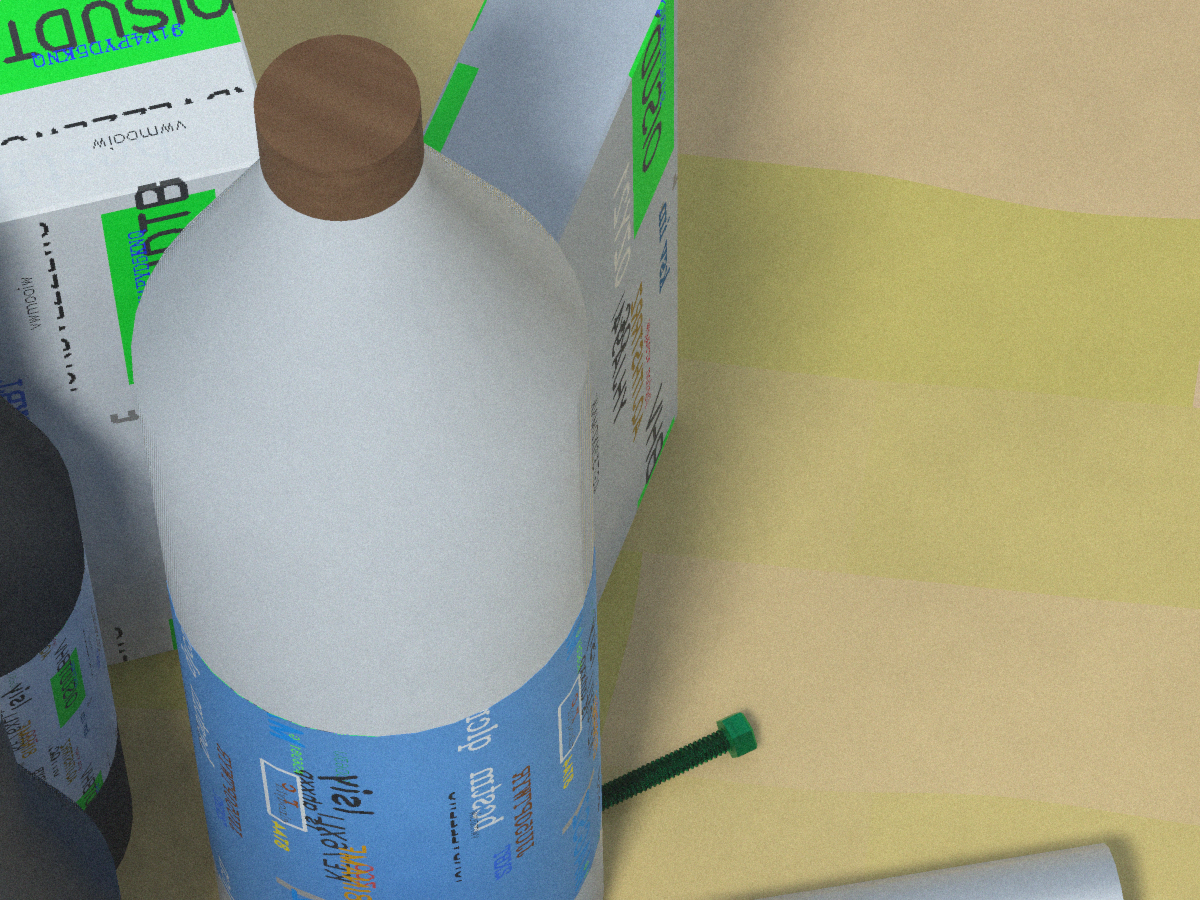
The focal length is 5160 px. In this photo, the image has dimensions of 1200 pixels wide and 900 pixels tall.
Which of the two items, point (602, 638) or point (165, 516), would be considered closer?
point (165, 516)

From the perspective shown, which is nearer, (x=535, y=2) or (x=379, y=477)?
(x=379, y=477)

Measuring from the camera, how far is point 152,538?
118.0 centimetres

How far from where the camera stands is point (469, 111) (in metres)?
1.088

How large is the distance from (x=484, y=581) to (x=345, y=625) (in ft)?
0.093

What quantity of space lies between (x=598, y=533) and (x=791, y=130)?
148 millimetres

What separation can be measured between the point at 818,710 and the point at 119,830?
16.6 centimetres

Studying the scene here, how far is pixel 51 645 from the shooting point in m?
1.095

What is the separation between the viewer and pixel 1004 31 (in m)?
1.317

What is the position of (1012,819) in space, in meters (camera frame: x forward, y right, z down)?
(1.198, 0.096, 0.086)

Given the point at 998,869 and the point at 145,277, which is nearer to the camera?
the point at 145,277

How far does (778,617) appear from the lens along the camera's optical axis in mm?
1227

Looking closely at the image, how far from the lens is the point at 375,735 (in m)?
1.035

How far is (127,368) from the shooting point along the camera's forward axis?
44.06 inches

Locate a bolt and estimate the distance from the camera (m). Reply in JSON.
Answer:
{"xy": [683, 759], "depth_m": 1.199}

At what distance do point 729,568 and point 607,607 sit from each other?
0.102ft

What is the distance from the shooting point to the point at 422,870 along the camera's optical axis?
1.086m

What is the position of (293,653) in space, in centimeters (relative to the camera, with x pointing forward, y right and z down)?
(101.1, -6.0, 4.0)
